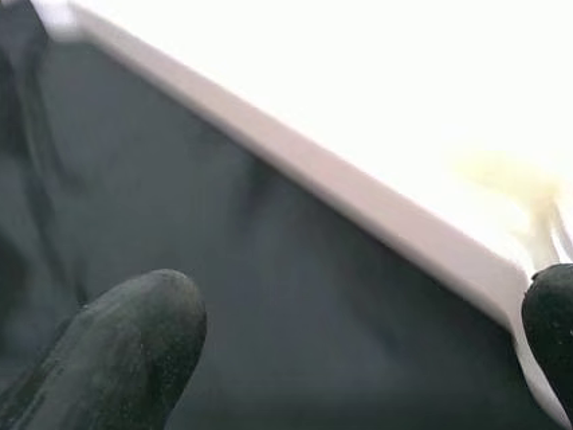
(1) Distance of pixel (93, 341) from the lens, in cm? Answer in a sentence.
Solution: The distance between the lens and pixel (93, 341) is 7.0 centimeters.
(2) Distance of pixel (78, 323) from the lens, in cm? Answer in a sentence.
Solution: The distance between the lens and pixel (78, 323) is 7.6 centimeters.
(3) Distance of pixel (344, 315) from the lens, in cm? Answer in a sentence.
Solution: The distance between the lens and pixel (344, 315) is 19.2 centimeters.
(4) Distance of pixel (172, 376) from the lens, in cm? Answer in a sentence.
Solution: The distance between the lens and pixel (172, 376) is 8.5 centimeters.
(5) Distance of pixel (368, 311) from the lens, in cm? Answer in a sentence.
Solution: The distance between the lens and pixel (368, 311) is 19.1 centimeters.
